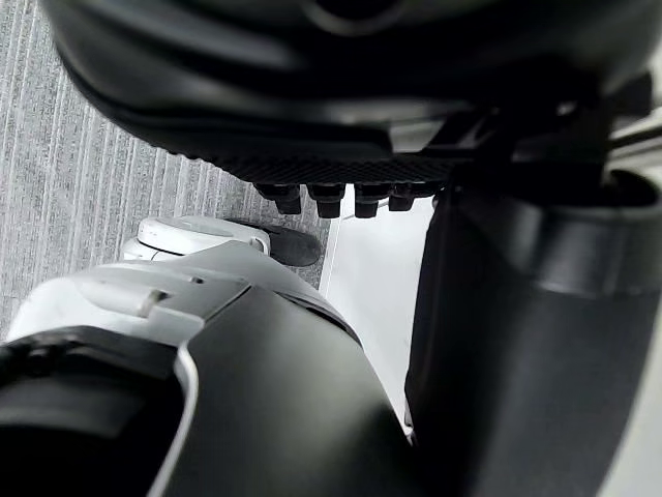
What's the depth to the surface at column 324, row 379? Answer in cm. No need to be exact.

6 cm

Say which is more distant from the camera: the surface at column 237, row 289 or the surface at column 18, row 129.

The surface at column 18, row 129

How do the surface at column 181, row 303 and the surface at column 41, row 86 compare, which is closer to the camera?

The surface at column 181, row 303

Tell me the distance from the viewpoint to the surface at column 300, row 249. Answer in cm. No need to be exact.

61 cm

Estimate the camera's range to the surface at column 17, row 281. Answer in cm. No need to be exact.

53 cm

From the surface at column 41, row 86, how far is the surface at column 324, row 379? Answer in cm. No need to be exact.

74 cm

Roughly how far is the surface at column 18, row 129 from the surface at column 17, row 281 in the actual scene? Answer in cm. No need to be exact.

26 cm

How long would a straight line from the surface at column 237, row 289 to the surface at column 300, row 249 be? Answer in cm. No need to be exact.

53 cm

